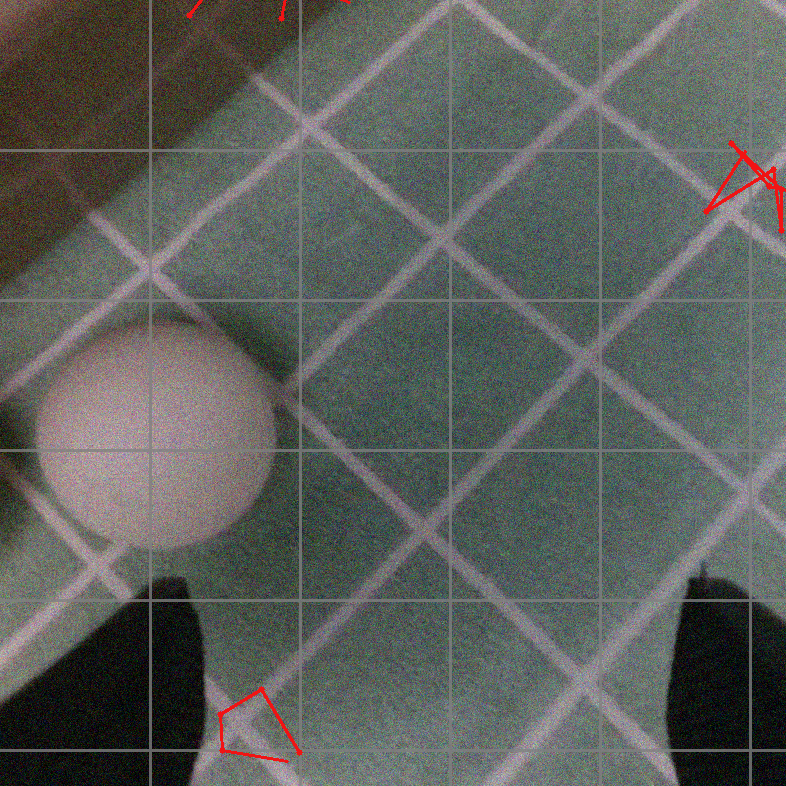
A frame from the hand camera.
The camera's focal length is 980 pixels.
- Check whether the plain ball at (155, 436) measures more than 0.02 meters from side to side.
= Yes.
